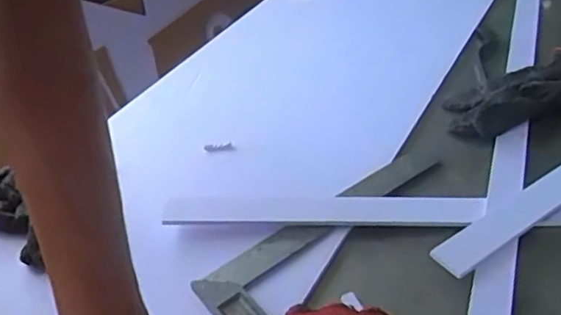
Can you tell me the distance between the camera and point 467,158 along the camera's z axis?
528 mm

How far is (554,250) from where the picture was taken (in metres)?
0.454

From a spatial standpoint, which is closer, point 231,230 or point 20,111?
point 20,111

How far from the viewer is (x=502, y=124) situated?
1.794 ft

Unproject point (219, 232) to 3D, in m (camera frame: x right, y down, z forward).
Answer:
(-0.049, 0.058, 0.473)

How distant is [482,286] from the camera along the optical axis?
0.433 meters

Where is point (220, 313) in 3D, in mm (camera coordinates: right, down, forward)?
(-42, 106, 418)

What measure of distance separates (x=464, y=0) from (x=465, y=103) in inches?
11.96

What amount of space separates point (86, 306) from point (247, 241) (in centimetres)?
18.0

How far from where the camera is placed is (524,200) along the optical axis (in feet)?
1.562

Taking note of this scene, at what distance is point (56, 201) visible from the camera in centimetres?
31.5

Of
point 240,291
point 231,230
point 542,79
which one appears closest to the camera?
point 240,291

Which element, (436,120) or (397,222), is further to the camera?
(436,120)

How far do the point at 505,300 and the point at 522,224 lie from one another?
0.064m

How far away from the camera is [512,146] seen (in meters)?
0.529

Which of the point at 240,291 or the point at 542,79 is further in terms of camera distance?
the point at 542,79

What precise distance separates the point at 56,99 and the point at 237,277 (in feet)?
0.653

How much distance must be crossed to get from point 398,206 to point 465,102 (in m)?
0.164

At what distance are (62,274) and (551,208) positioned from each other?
14.28 inches

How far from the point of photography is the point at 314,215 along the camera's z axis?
0.480m

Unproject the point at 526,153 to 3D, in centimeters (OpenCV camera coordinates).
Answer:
(21.1, -0.5, 51.9)

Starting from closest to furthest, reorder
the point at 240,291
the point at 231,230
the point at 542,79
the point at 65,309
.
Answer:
the point at 65,309 < the point at 240,291 < the point at 231,230 < the point at 542,79

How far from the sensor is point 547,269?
446mm
